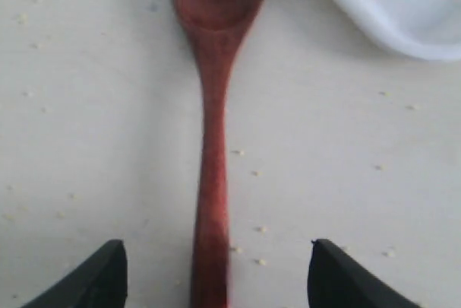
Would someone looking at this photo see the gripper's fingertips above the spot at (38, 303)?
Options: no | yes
yes
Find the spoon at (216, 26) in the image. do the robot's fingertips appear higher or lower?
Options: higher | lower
lower
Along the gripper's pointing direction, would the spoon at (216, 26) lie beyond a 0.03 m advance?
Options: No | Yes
Yes
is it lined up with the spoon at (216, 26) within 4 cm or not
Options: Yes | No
No
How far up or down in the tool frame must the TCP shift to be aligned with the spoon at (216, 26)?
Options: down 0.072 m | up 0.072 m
up 0.072 m
